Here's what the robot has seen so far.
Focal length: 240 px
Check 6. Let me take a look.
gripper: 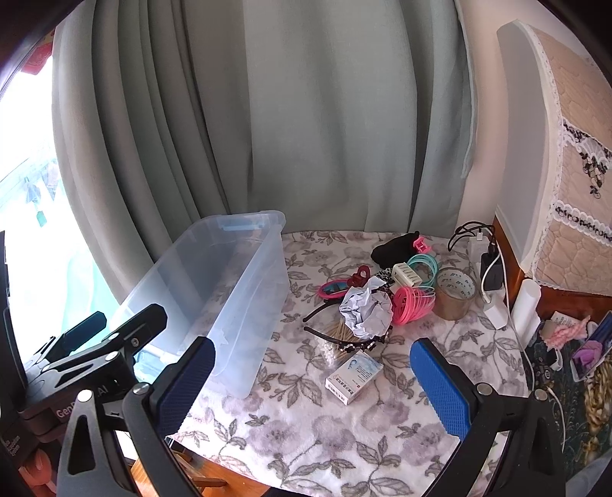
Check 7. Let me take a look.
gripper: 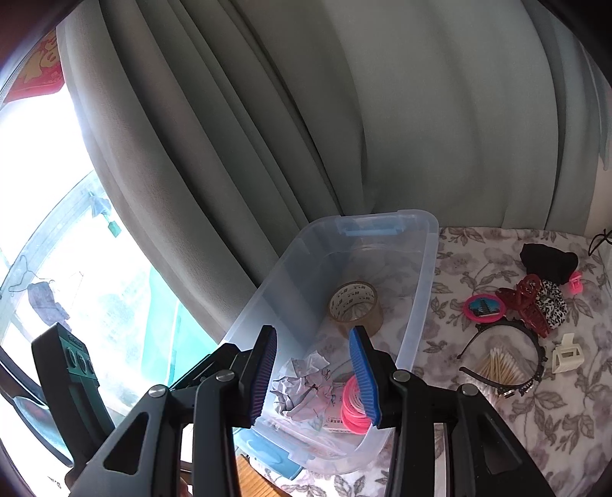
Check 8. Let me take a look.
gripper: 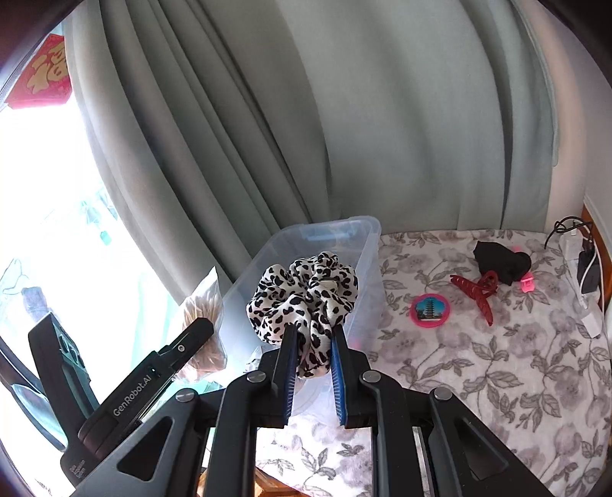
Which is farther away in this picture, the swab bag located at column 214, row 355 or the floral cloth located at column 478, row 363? the floral cloth
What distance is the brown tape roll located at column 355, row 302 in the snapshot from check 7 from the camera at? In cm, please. 41.0 centimetres
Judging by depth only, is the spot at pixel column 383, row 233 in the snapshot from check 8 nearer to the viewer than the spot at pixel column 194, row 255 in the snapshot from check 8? no
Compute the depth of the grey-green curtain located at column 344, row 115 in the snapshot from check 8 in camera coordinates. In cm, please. 35.6 centimetres
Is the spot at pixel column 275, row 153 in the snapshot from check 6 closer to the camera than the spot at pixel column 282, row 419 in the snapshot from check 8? no
